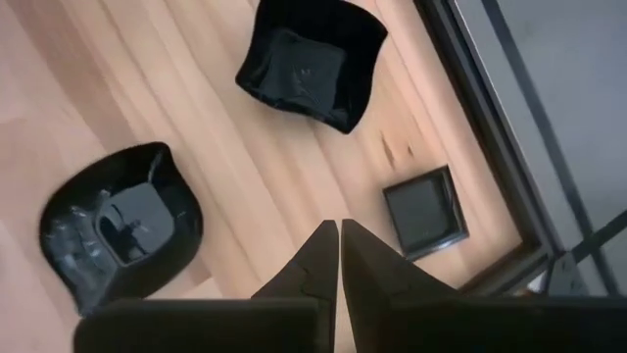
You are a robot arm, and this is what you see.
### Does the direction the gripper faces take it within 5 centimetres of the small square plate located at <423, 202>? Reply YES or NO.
NO.

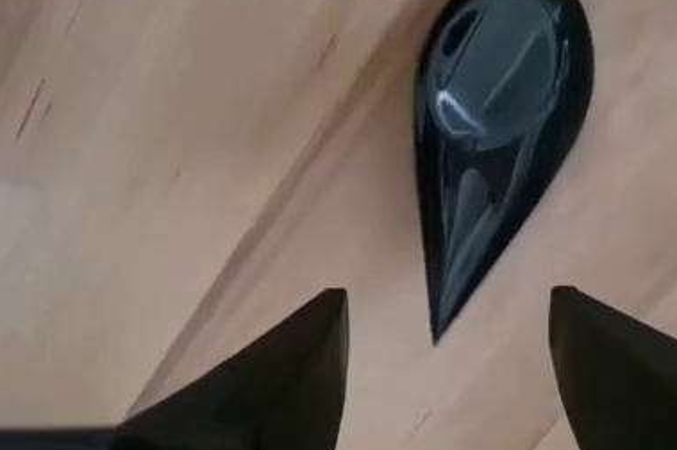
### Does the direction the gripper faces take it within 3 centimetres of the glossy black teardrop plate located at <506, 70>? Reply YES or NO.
NO.

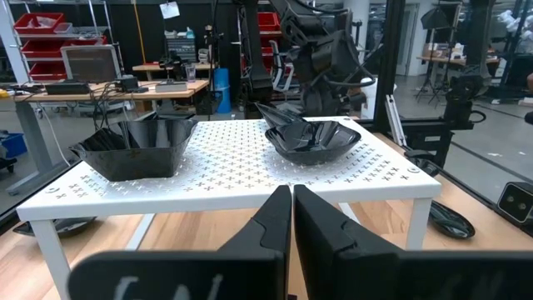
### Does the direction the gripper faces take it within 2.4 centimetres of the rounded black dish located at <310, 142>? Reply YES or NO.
NO.

